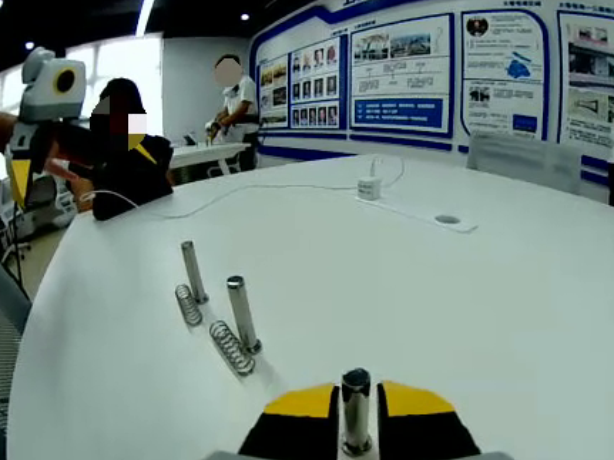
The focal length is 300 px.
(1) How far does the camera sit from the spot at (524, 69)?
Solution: 140.4 centimeters.
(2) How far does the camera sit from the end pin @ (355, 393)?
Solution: 10.3 centimeters.
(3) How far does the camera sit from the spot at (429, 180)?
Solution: 73.3 centimeters.
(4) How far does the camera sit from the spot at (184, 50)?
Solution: 384.6 centimeters.
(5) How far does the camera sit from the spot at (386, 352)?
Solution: 19.0 centimeters.
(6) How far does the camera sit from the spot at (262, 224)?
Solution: 45.8 centimeters.
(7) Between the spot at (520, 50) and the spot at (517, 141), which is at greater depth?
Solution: The spot at (520, 50).
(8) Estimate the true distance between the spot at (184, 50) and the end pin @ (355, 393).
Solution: 513.7 centimeters.
